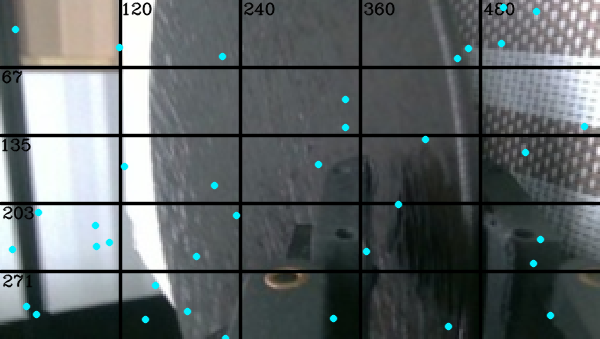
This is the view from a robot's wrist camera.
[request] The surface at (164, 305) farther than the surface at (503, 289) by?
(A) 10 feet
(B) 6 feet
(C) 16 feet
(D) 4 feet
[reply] (D) 4 feet
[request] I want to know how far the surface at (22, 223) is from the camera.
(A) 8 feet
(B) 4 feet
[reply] (B) 4 feet
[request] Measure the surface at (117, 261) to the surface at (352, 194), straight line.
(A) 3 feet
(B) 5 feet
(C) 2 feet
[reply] (B) 5 feet
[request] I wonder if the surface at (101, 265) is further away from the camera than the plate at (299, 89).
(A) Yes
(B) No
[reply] (A) Yes
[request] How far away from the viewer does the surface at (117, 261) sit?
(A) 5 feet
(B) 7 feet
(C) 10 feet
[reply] (A) 5 feet
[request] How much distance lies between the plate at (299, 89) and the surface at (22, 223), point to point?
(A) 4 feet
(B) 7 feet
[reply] (A) 4 feet
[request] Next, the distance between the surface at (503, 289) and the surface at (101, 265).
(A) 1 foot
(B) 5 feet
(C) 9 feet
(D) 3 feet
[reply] (B) 5 feet
